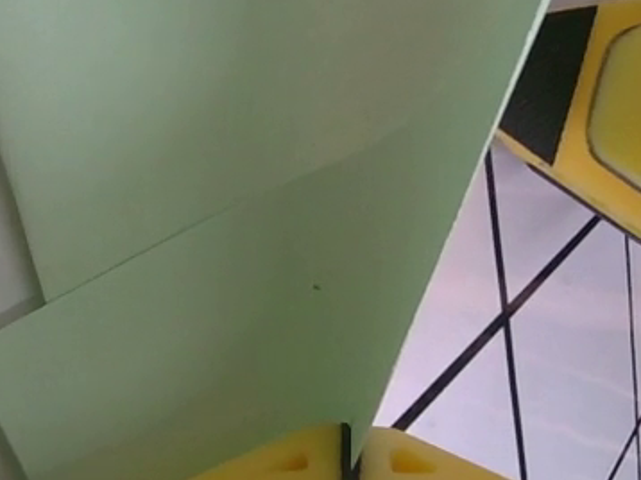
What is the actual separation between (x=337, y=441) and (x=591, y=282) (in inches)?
6.59

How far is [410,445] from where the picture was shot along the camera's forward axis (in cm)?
8.5

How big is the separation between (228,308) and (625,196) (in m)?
0.080

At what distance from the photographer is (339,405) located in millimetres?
98

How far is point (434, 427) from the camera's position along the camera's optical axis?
0.156 m

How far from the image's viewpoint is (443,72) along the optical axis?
3.17 inches

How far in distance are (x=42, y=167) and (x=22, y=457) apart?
0.033m

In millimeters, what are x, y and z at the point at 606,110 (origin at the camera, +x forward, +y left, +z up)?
(79, -32, 15)

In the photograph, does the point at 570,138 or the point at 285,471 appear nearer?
the point at 285,471

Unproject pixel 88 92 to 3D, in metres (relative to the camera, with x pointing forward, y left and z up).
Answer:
(0.085, 0.028, 0.018)

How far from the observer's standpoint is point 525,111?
12.5cm

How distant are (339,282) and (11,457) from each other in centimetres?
4.4

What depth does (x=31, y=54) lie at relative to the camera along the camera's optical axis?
0.079 meters

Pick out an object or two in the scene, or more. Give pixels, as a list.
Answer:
- folded green paper sheet [255,58]

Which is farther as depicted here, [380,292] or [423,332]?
[423,332]

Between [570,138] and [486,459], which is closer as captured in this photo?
[570,138]

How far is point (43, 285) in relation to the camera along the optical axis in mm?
83

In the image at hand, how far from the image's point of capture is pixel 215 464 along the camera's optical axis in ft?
0.339
